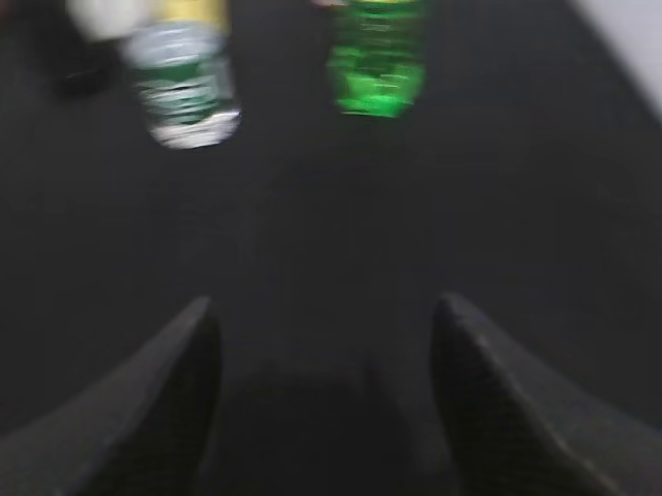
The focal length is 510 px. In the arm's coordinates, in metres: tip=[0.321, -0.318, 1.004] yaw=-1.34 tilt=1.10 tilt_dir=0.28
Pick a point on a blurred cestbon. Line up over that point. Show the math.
Blurred cestbon: at (186, 82)
Going straight down, the gripper lands at: (356, 491)
Gap right in the picture ≈ -0.097 m
Gap up in the picture ≈ 0.230 m
Picture right, in the arm's axes = (cos(yaw), sin(yaw)) = (cos(-1.34), sin(-1.34)) = (0.229, -0.973)
Picture up, in the arm's axes = (-sin(yaw), cos(yaw)) = (0.973, 0.229)
Move = gap right · picture right + gap up · picture up = -0.097 · (0.229, -0.973) + 0.230 · (0.973, 0.229) = (0.202, 0.147) m
Target = tip + move = (0.321, -0.318) + (0.202, 0.147) = (0.523, -0.171) m
Distance to move = √(0.202² + 0.147²) = 0.250 m
Lined up before the move (within 0.02 m)? 0.250 ≥ 0.02, so no
